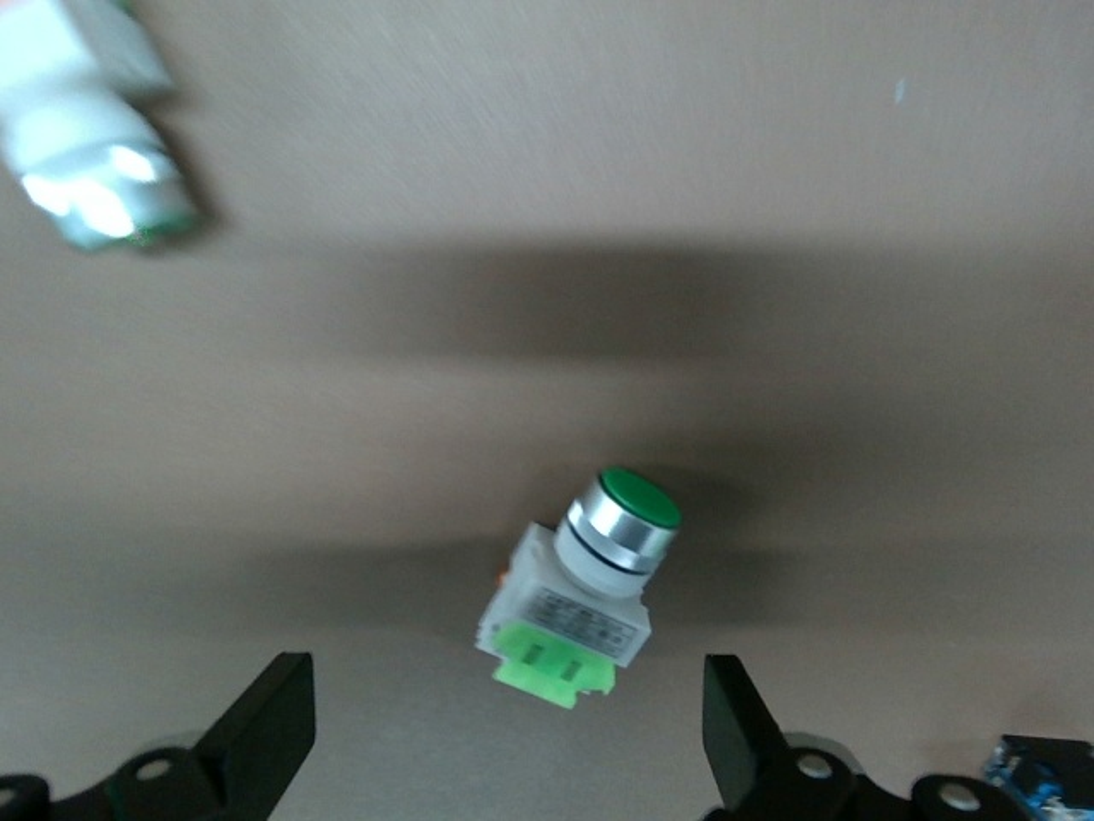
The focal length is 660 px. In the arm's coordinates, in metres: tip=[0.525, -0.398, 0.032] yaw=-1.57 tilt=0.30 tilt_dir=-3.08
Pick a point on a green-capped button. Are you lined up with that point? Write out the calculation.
Green-capped button: at (582, 578)
Spot straight below the gripper: (512, 624)
Offset right in the picture: about 0.020 m
Offset up in the picture: about 0.010 m
Picture right, in the arm's axes = (cos(yaw), sin(yaw)) = (cos(-1.57), sin(-1.57)) = (0.001, -1.000)
Picture up, in the arm's axes = (-sin(yaw), cos(yaw)) = (1.000, 0.001)
Move = offset right * picture right + offset up * picture up = 0.020 * (0.001, -1.000) + 0.010 * (1.000, 0.001) = (0.010, -0.020) m
Target = tip + move = (0.525, -0.398) + (0.010, -0.020) = (0.535, -0.418) m
Length of the move = sqrt(0.010^2 + (-0.020)^2) = 0.022 m
Lined up (within 0.02 m)? 0.022 >= 0.02, so no
